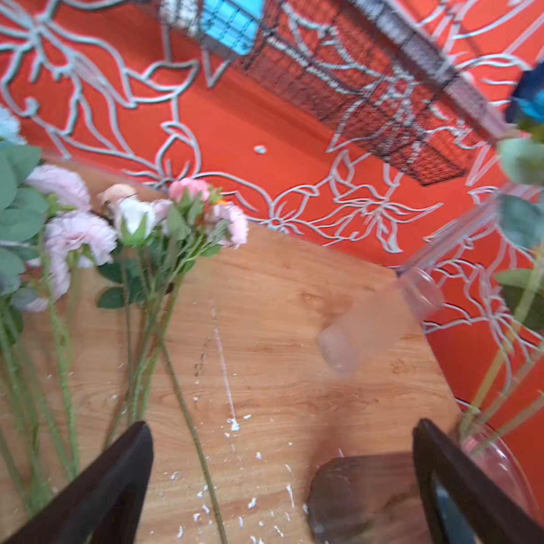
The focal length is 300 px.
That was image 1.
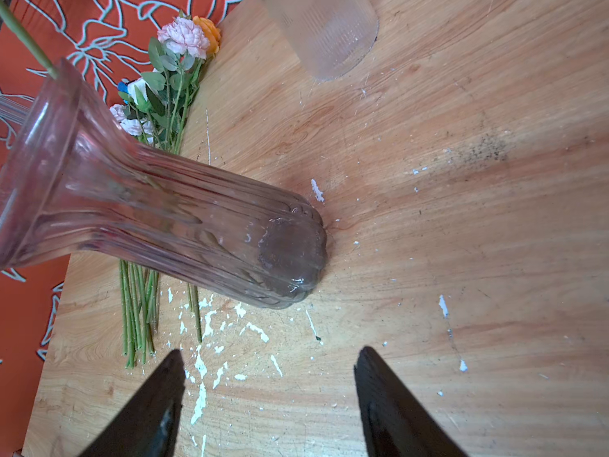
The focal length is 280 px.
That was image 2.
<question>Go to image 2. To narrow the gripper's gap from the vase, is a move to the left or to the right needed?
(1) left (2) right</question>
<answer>1</answer>
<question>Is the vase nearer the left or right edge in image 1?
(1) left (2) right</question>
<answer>2</answer>
